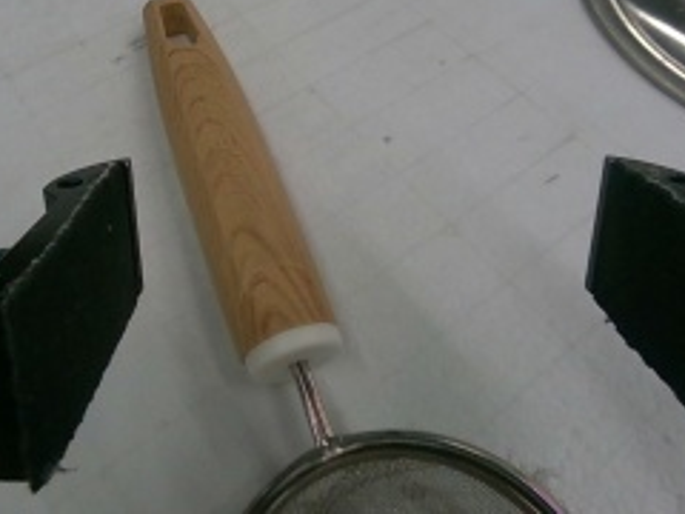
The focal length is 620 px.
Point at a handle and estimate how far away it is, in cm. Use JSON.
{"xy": [252, 235], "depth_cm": 13.3}
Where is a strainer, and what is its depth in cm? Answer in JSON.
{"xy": [395, 472], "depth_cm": 11.6}
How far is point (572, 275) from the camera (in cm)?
14.9
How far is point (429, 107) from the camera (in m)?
0.181
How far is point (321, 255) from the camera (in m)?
0.153
